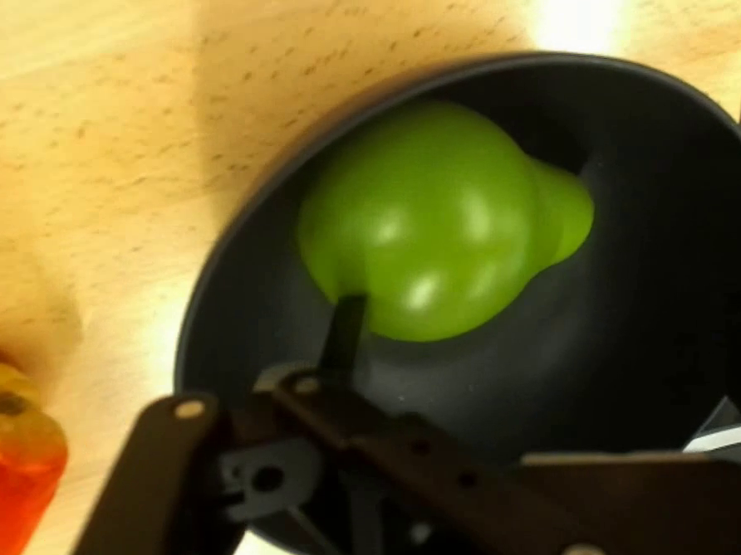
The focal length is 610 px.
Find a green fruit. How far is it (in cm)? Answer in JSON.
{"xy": [442, 216], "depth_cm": 15.0}
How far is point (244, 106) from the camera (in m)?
0.17
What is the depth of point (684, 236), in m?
0.20
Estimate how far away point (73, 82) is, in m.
0.16
